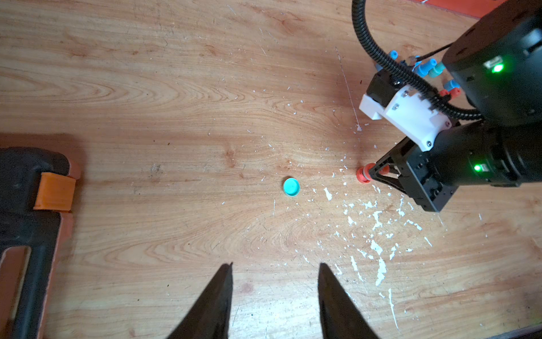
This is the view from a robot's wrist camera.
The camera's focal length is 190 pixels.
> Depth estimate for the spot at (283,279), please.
around 11 in
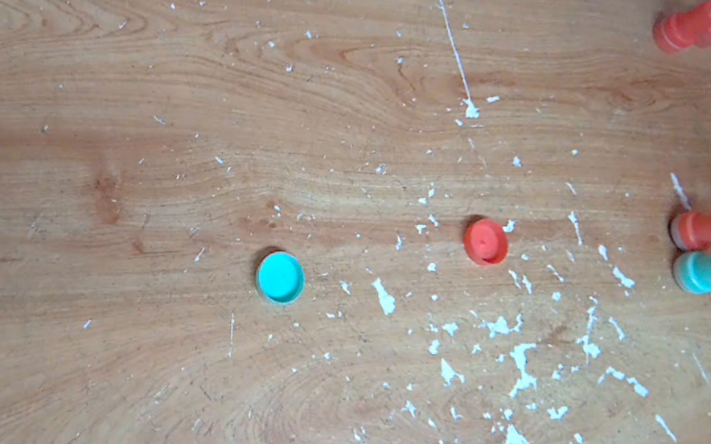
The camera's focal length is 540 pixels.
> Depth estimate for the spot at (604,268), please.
around 16 in
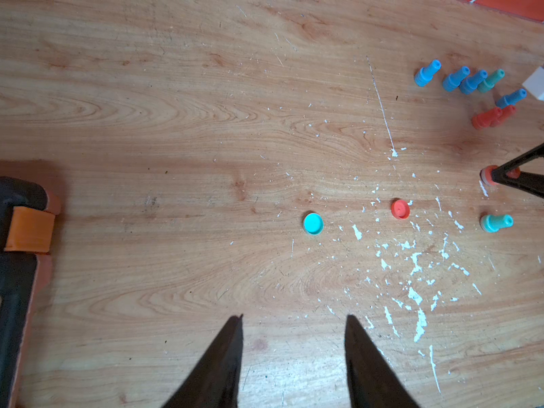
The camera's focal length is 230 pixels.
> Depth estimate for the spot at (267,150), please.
around 12 in
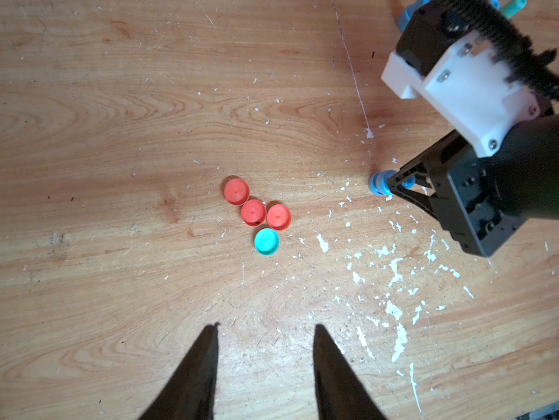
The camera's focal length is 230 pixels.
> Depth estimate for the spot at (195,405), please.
around 3 in
